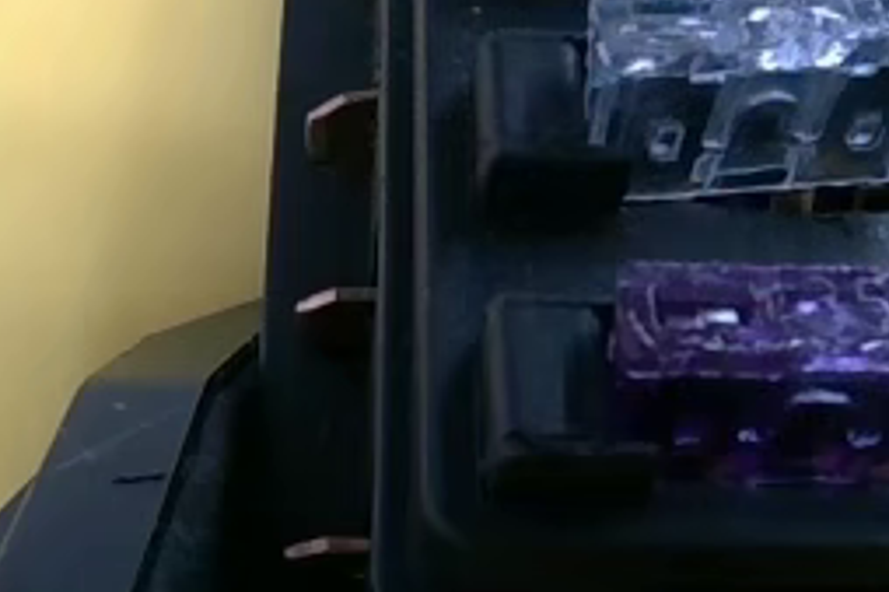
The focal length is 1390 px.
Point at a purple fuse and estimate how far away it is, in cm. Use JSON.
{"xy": [768, 373], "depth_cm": 6.0}
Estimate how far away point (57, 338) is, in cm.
10.1
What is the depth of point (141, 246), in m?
0.10
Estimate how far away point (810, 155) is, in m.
0.07
